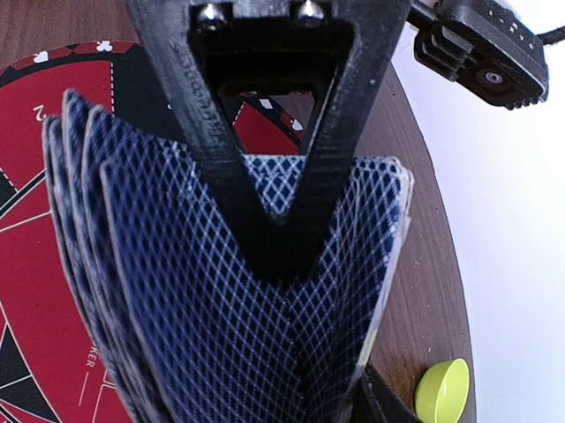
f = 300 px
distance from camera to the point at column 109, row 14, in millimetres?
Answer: 216 mm.
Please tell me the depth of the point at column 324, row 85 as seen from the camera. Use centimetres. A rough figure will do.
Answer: 10 cm.
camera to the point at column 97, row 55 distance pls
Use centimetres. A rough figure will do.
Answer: 20 cm.
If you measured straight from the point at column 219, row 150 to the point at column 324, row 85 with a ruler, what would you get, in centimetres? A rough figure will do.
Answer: 5 cm.
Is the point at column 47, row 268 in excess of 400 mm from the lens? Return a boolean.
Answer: False
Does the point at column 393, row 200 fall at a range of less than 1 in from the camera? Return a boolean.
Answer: False
